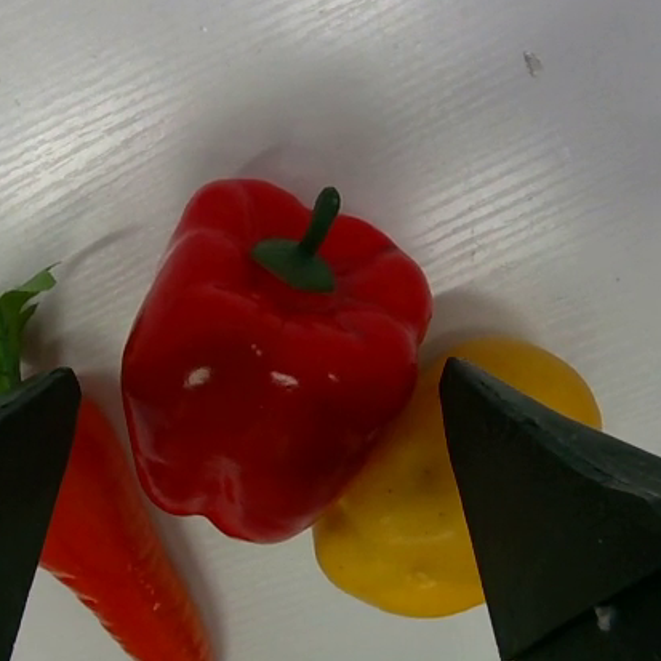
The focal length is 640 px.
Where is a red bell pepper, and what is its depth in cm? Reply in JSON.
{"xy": [268, 372], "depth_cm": 14.2}
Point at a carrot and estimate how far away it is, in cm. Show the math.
Location: (104, 549)
Edges: (59, 579), (156, 534)
Size in pixels = sqrt((156 - 59)**2 + (579 - 534)**2) = 107 px
Physical size ~ 3.4 cm
Distance from the camera = focal length * physical size / size in pixels = 640 * 3.4 / 107 = 20.3 cm
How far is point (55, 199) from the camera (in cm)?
19.7
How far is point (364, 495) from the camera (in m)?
0.175
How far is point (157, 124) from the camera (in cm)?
18.9
